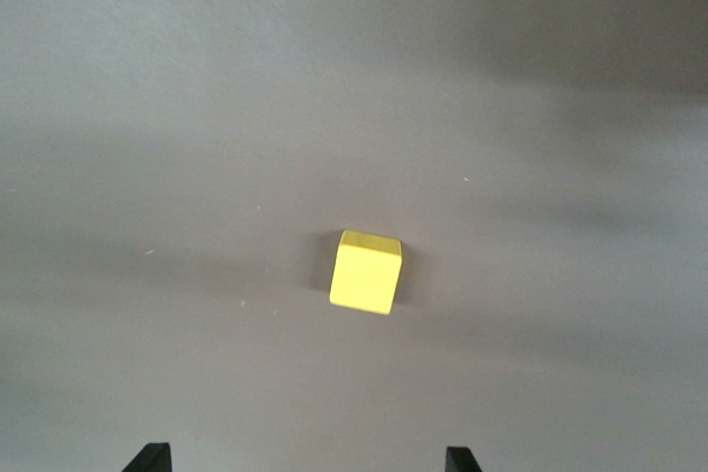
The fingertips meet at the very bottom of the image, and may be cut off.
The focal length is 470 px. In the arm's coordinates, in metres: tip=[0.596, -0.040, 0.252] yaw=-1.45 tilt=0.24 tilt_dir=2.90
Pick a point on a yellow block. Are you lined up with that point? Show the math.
Yellow block: pixel (367, 272)
Spot straight below the gripper: (350, 273)
Gap right in the image ≈ 0.014 m
Gap up in the image ≈ 0.000 m
Image right, in the arm's axes = (cos(yaw), sin(yaw)) = (cos(-1.45), sin(-1.45)) = (0.121, -0.993)
Image up, in the arm's axes = (-sin(yaw), cos(yaw)) = (0.993, 0.121)
Move = gap right · image right + gap up · image up = 0.014 · (0.121, -0.993) + 0.000 · (0.993, 0.121) = (0.002, -0.014) m
Goal = tip + move = (0.596, -0.040) + (0.002, -0.014) = (0.598, -0.054) m
Length of the move = √(0.002² + (-0.014)²) = 0.014 m
Lined up (within 0.02 m)? 0.014 < 0.02, so yes
